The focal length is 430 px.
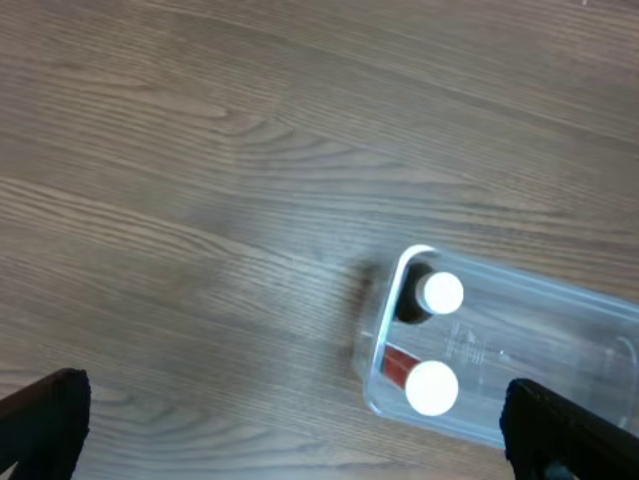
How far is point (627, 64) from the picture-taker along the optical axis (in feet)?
1.639

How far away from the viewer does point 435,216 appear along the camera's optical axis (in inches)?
17.51

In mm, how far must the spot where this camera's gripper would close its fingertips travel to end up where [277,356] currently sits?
320

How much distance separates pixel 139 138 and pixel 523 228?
1.303 ft

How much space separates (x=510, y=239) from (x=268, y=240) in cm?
24.9

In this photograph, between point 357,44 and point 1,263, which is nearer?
point 1,263

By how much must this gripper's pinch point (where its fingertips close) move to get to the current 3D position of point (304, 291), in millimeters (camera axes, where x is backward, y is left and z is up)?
(-320, 9, -15)

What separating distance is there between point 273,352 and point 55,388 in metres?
0.333

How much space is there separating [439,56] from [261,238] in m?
0.270

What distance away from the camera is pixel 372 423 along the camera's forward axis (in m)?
0.412

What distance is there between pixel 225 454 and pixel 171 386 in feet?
0.261

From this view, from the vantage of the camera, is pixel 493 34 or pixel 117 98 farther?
pixel 493 34

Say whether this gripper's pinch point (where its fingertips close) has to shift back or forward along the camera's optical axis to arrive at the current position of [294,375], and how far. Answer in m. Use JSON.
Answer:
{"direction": "forward", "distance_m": 0.310}

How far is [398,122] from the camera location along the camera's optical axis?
1.473ft

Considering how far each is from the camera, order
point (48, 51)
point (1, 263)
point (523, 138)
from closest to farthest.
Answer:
point (1, 263), point (48, 51), point (523, 138)

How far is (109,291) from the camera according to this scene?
38.6cm

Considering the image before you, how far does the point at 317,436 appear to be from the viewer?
0.402m

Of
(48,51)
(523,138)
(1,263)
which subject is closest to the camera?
(1,263)

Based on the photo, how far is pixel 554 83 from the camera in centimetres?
48.3

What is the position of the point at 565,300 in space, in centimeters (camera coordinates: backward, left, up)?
(-45.7, -25.3, -6.2)

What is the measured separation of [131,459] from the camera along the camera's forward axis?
0.374m

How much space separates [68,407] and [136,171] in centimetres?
35.3

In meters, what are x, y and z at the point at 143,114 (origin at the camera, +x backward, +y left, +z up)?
(-0.408, 0.170, 0.121)

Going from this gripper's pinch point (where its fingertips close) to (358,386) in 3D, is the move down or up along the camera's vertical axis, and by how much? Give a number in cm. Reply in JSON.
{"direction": "down", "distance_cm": 10.5}

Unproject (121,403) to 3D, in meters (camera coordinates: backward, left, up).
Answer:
(-0.378, 0.178, -0.147)

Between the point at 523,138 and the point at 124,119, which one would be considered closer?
the point at 124,119

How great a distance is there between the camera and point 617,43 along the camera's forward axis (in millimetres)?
500
